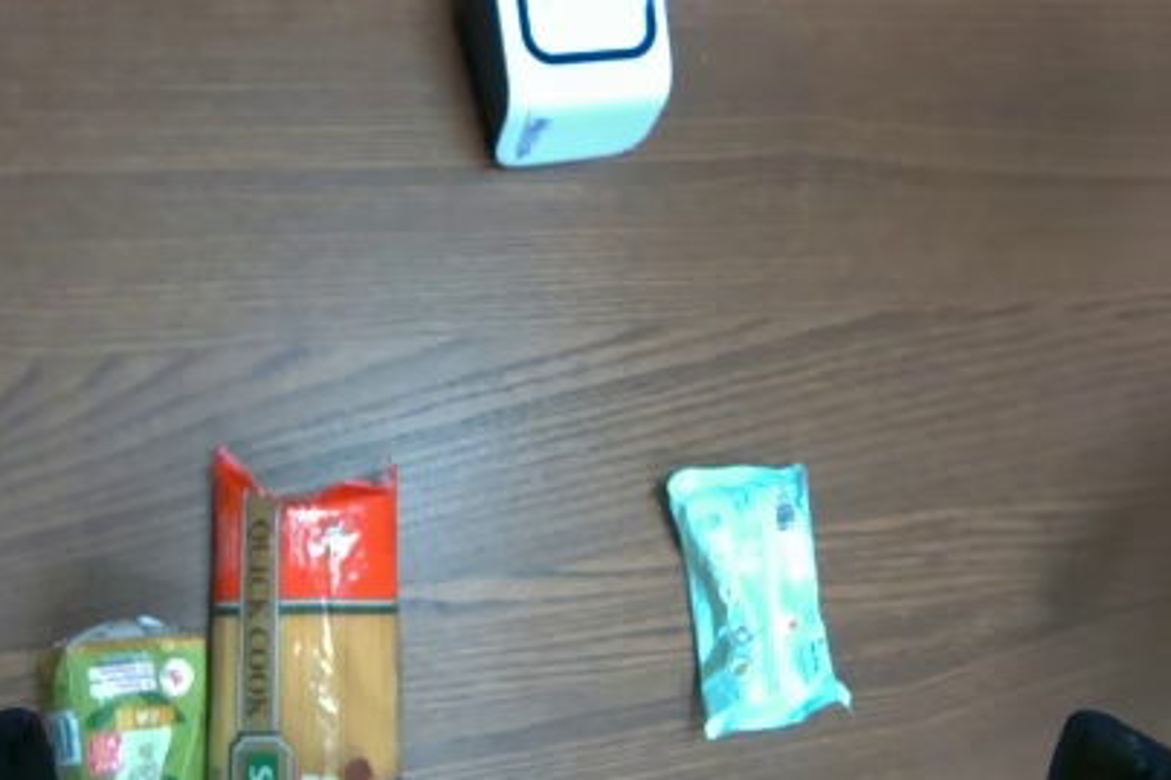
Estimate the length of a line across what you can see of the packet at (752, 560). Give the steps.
Actual span ~ 13.3 cm
Endpoints: (738, 467), (779, 725)
Span in pixels = sqrt((779 - 738)**2 + (725 - 467)**2) = 261 px
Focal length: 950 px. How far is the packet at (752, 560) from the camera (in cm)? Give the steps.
Depth = focal length * actual span / span in pixels = 950 * 13.3 / 261 = 48.4 cm
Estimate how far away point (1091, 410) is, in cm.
59.2
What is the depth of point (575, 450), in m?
0.482
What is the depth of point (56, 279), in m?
0.423
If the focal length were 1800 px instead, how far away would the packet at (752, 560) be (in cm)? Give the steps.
Depth = focal length * actual span / span in pixels = 1800 * 13.3 / 261 = 91.7 cm
